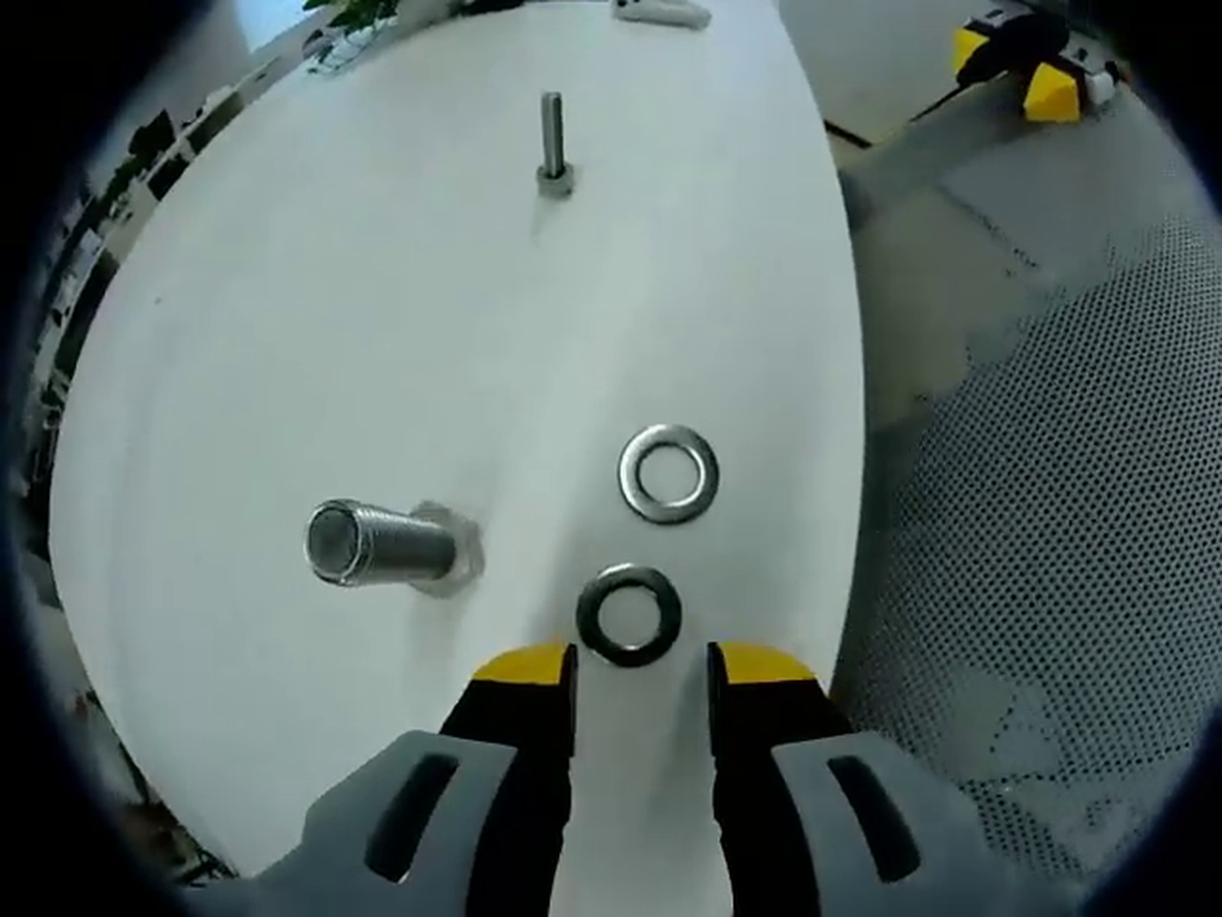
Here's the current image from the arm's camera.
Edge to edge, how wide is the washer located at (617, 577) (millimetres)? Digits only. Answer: 35
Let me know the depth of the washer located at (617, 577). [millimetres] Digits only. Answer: 135
